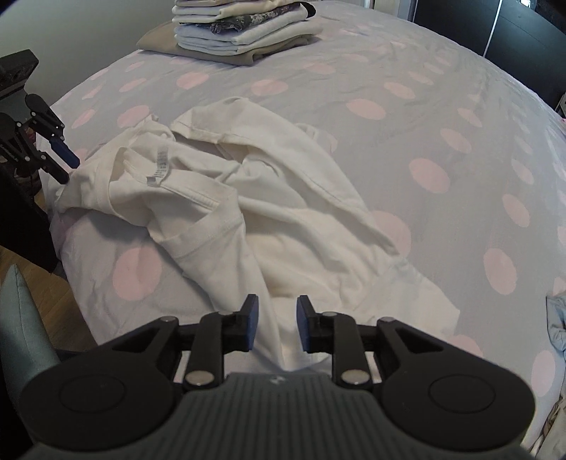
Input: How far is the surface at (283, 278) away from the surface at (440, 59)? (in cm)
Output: The estimated distance from the surface at (440, 59) to the surface at (283, 278) is 92.5 cm.
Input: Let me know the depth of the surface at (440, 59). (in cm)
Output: The range from the camera to the surface at (440, 59) is 61.9 cm.
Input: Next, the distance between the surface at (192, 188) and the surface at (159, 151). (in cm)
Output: The real-world distance between the surface at (192, 188) and the surface at (159, 151) is approximately 9.4 cm.
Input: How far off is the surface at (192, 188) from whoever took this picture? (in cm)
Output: Looking through the camera, the surface at (192, 188) is about 23.0 cm away.
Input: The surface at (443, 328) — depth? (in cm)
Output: The z-distance from the camera to the surface at (443, 328) is 20.9 cm.
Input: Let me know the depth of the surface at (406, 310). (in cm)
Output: The z-distance from the camera to the surface at (406, 310) is 21.8 cm.
